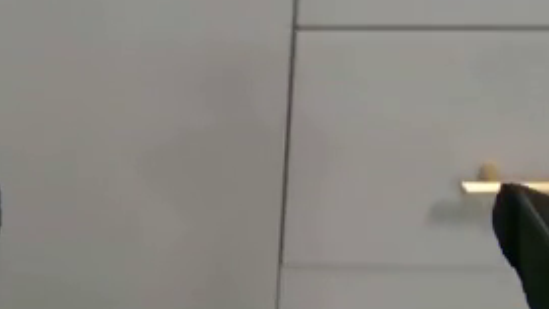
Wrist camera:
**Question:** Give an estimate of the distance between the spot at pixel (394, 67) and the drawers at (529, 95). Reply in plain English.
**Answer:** Close to 9.8 centimeters.

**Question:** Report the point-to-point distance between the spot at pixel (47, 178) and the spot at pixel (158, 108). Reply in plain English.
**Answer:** Approximately 11.3 centimeters.

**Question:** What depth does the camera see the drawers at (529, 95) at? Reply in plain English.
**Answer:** Approximately 47.9 centimeters.

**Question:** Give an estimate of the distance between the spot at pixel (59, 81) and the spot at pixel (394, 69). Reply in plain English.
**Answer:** Somewhere around 23.0 centimeters.

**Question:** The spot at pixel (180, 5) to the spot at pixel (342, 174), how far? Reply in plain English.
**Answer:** Straight line: 17.6 centimeters.

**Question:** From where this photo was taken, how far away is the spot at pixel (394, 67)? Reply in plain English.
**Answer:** Somewhere near 46.0 centimeters.

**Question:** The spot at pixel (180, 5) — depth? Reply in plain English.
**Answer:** I'd say 42.8 centimeters.

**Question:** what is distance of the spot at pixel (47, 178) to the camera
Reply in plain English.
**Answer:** About 50.5 centimeters from the camera.

